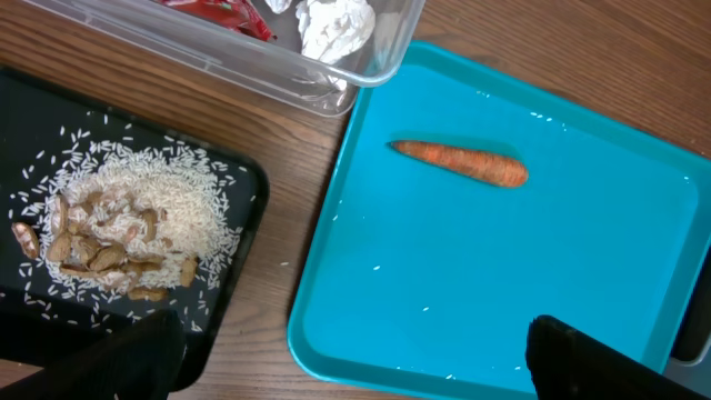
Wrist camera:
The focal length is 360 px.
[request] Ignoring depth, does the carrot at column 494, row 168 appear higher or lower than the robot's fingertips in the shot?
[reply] higher
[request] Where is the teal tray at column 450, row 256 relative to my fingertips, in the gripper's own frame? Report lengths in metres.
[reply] 0.089 right, 0.123 down and 0.211 forward
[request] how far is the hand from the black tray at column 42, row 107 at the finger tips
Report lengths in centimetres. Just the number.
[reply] 29.3
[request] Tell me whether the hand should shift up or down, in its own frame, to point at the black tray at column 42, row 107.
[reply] up
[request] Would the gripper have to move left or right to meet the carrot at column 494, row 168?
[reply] right
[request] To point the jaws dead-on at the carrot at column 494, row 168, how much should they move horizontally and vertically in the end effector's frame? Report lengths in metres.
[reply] 0.120 right and 0.039 down
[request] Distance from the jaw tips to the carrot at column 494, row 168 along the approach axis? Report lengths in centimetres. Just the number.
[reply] 22.1
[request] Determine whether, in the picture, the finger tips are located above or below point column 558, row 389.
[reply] above
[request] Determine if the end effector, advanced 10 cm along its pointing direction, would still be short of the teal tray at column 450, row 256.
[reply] yes
